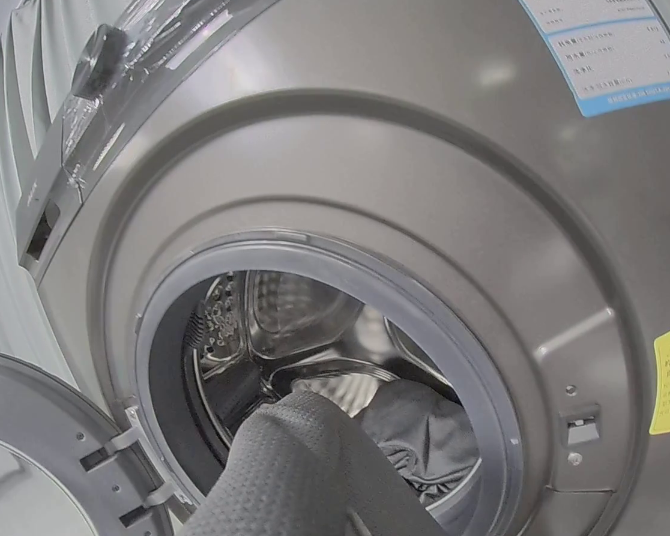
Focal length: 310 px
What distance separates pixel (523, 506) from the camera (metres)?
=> 0.134
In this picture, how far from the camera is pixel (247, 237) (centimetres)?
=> 17.9
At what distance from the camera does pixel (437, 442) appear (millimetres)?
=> 278
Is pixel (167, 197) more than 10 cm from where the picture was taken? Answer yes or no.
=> Yes
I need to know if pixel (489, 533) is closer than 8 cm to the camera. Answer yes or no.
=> No
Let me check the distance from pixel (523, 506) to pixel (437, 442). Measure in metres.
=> 0.149
